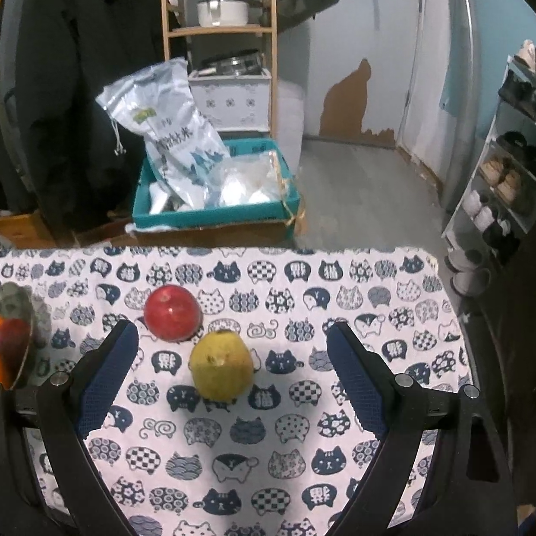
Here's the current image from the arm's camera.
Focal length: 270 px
* **true width of the red apple:** 7 centimetres
* **depth order the yellow-green pear vs the red apple - farther:** The red apple
* **camera range to the cat-print cloth:** 25 centimetres
